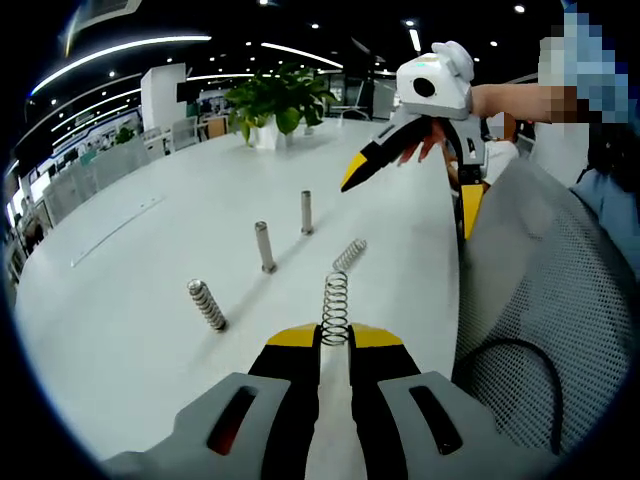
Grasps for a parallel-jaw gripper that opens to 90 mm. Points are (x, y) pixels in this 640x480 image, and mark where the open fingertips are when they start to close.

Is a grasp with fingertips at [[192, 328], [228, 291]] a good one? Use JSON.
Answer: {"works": true}

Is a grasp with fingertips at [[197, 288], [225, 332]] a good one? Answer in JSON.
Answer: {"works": true}

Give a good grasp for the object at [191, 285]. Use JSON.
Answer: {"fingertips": [[209, 285], [210, 335]]}

